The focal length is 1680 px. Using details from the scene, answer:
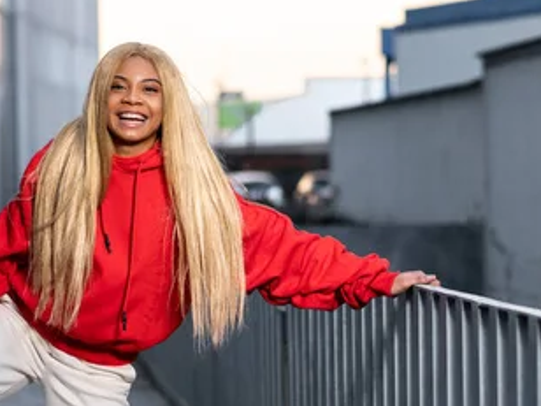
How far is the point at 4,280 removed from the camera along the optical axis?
4280 millimetres

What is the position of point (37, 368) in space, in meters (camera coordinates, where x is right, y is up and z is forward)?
(-0.60, -0.43, 4.34)

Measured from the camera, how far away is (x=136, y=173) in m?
4.23

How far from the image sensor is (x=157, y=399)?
1081 centimetres

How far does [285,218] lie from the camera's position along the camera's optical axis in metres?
4.39

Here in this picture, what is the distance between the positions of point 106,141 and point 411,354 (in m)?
0.97

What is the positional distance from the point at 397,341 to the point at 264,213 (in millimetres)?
516

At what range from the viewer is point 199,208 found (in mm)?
4154

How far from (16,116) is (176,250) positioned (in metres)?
22.5

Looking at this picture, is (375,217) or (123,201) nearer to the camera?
(123,201)

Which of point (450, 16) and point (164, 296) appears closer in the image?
point (164, 296)

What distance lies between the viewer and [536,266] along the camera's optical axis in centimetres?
1587

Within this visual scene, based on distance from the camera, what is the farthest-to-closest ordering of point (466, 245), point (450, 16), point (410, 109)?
point (450, 16), point (410, 109), point (466, 245)

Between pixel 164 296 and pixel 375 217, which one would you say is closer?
pixel 164 296

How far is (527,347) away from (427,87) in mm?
36002

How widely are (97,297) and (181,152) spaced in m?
0.42

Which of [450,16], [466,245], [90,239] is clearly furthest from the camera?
[450,16]

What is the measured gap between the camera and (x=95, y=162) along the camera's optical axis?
4.16 meters

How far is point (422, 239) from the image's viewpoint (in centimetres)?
2076

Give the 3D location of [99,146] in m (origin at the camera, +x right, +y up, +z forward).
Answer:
(-0.43, 0.14, 4.18)

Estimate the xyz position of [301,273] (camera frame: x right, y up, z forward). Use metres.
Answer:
(0.08, -0.18, 4.36)

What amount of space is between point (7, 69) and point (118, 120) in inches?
889

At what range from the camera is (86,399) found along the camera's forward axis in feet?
14.0
